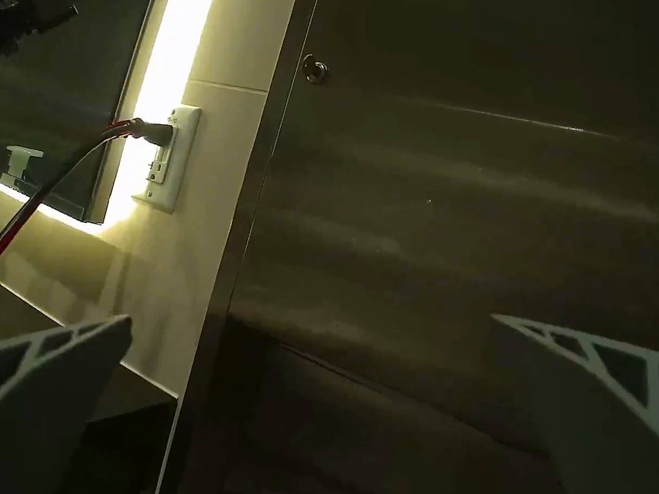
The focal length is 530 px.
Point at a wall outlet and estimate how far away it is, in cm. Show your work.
Position in the image: (169, 167)
Opposite edges: (152, 206), (191, 106)
Apparent size = √((191 − 152)² + (206 − 106)²) = 107 px
Actual size ≈ 12.0 cm
Distance = focal length × actual size / apparent size = 530 × 12.0 / 107 = 59.4 cm
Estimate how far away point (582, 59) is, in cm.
40.4
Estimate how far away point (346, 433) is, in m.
0.47
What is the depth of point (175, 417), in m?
0.54
